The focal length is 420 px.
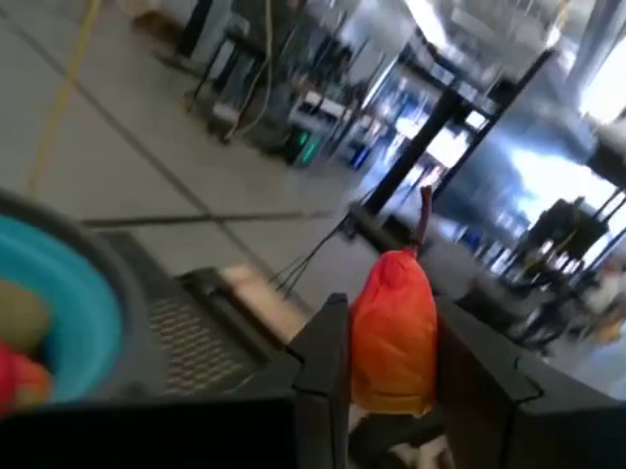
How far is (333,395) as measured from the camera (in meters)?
0.065

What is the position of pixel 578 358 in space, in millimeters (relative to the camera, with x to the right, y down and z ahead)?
(2662, 1252, 3971)

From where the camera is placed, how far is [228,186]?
347.3 centimetres

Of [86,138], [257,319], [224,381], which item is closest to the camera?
[224,381]

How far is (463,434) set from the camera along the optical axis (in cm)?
7.9

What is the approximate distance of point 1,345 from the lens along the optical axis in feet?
0.766

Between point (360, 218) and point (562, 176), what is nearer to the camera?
point (360, 218)

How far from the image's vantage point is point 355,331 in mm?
91

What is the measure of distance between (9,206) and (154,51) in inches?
226.59

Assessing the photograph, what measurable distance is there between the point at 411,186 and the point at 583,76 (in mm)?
2938

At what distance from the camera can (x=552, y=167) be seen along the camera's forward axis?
1168 mm

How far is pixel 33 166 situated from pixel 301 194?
97.81 inches

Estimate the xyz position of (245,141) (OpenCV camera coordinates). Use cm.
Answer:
(-73.0, -103.2, 477.9)

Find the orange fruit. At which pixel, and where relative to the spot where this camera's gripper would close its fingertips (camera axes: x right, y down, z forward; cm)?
(393, 330), offset (-0.3, 0.0, -1.9)

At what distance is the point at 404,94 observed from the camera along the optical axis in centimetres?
498.5

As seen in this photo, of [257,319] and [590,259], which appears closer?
[257,319]

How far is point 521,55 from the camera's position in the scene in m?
4.404

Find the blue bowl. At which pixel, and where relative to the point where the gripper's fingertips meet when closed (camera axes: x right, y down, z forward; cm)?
(55,282), offset (-19.5, 1.2, 19.5)

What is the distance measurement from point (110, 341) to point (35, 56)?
4109 mm
